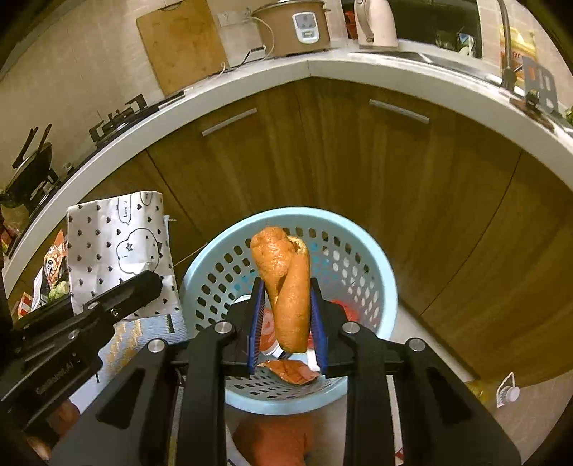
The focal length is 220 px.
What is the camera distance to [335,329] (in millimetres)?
80

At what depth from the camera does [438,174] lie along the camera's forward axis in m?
0.35

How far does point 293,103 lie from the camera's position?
20.28 inches

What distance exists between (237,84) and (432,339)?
39.85 inches

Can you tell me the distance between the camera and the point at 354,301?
13.40 inches

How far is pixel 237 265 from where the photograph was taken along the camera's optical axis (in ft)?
1.16

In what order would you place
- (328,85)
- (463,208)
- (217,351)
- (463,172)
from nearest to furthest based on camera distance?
(217,351) → (463,172) → (463,208) → (328,85)

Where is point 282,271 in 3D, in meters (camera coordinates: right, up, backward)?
(-0.002, -0.020, -0.113)

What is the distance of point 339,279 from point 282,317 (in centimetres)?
28.2

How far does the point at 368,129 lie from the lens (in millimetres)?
452

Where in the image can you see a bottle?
[501,392]

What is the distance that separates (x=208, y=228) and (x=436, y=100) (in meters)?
0.62

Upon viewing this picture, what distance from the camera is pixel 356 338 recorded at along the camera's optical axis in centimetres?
7.2

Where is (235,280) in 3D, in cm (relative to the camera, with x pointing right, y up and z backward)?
(-8.5, -7.8, -35.9)

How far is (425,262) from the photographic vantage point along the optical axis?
1.689ft

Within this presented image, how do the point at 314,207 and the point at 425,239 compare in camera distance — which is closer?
the point at 425,239

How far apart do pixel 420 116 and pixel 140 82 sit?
102.0 centimetres
